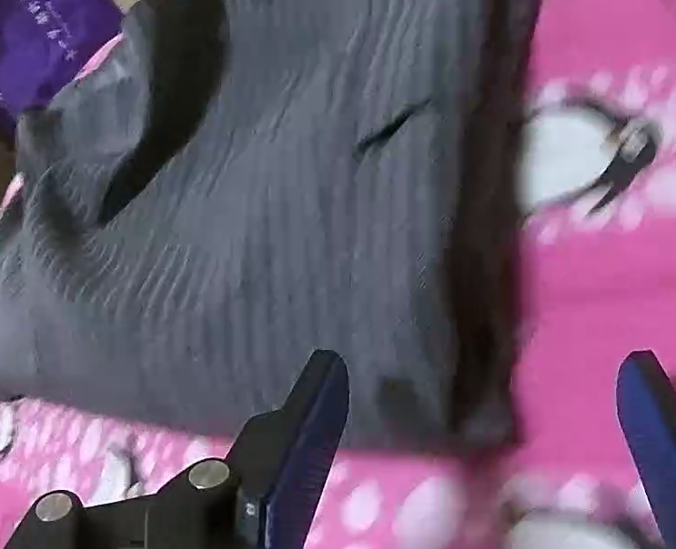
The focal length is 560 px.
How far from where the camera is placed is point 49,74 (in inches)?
29.23

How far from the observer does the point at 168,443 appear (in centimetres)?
21.3

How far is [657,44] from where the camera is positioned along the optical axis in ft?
0.527

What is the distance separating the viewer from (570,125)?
168 mm

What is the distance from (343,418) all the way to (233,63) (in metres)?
0.244

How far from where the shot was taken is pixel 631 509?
113 mm

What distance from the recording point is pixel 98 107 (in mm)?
418

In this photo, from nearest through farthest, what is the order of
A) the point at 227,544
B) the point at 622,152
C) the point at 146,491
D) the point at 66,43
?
the point at 227,544, the point at 622,152, the point at 146,491, the point at 66,43

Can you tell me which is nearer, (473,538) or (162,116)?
(473,538)

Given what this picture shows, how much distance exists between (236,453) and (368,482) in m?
0.082

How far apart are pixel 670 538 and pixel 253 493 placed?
6.4 centimetres

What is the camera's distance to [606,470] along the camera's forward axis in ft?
0.402

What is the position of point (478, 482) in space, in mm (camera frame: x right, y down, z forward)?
(35, 57, 141)

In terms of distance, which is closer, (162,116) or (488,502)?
(488,502)

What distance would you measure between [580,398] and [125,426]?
0.195 meters

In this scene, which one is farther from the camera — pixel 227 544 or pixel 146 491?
pixel 146 491

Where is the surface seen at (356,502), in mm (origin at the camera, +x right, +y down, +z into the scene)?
(3, 68, 158)

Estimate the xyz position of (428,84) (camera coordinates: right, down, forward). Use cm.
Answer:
(2.9, -6.2, 17.5)

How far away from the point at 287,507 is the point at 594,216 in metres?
0.122

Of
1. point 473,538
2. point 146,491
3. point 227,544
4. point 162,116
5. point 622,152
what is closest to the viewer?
point 227,544

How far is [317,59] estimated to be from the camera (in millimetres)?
246

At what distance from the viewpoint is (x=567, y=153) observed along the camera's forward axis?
166 mm

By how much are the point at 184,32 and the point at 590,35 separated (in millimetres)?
220
